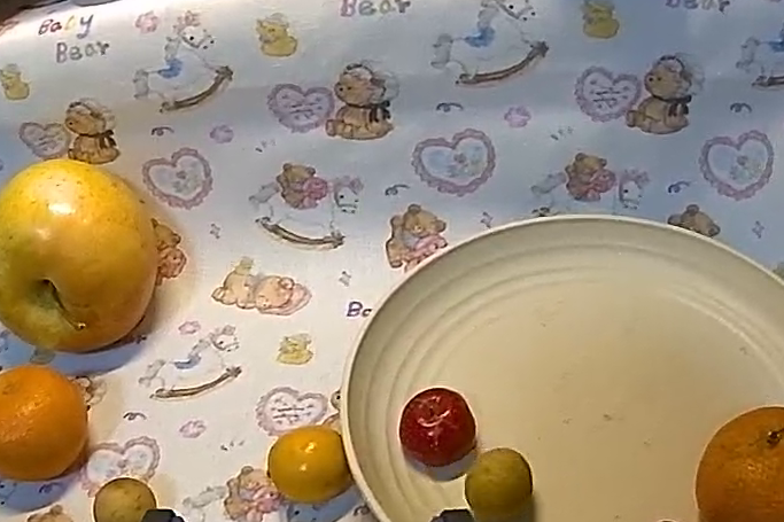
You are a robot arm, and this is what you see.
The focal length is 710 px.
> Assuming the lens faces south, is the small green fruit at (499, 482) west or east of the yellow apple?
west
> Pushing the cream plate at (608, 306) from its left side in the image, would it travel toward the edge or the middle of the photo?
the edge
> Which side edge of the frame is the yellow apple closest to: left or right?
left
> If I drag the yellow fruit at (307, 465) straight away from the small green fruit at (499, 482), which way does it move in the image, right or left?
left
